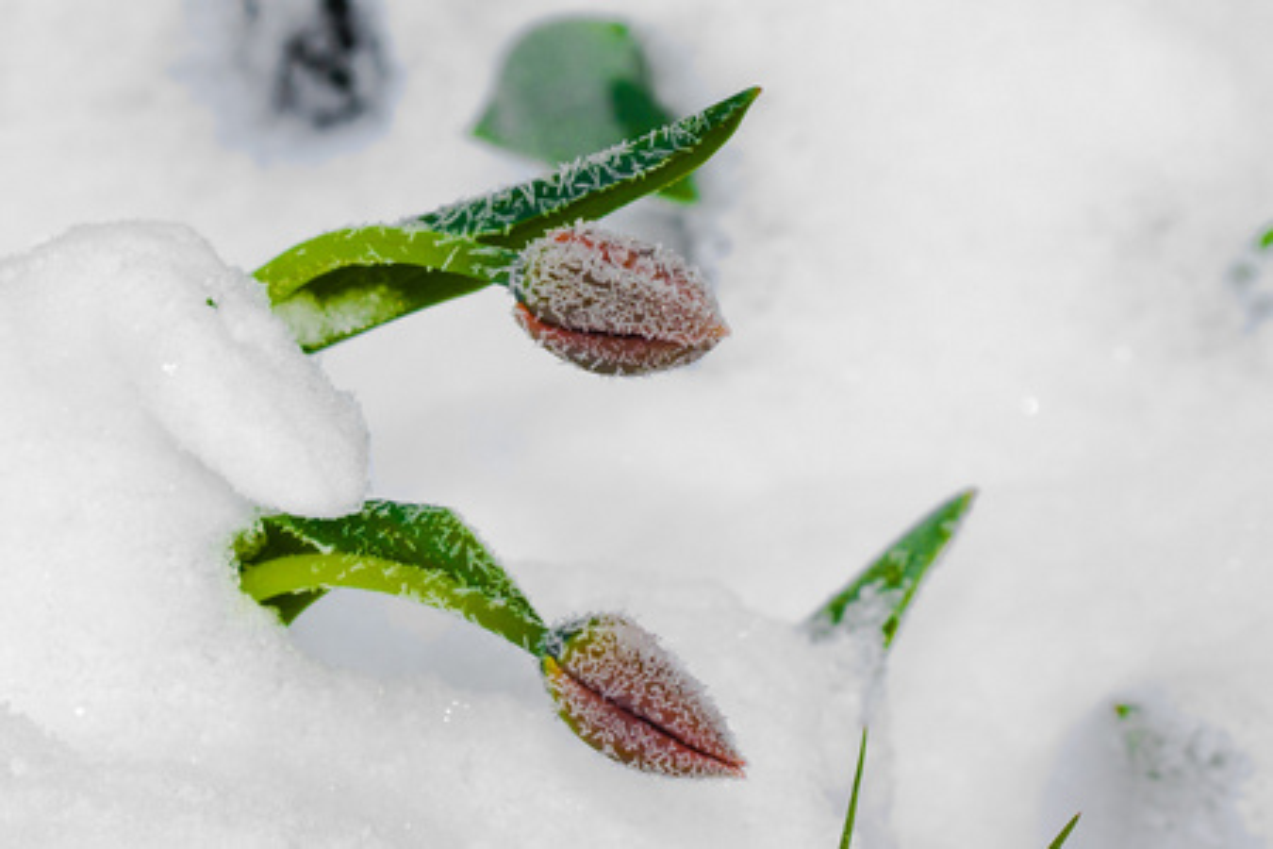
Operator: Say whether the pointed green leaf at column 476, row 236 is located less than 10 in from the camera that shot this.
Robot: Nope
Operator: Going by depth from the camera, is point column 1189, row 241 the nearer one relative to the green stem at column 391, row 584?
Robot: Nope
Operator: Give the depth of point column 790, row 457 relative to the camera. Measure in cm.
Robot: 60.1 cm
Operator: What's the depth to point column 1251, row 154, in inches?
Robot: 24.2 in
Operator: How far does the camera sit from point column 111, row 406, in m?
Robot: 0.456 m
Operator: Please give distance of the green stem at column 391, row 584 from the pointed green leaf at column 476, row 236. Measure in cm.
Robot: 7.3 cm
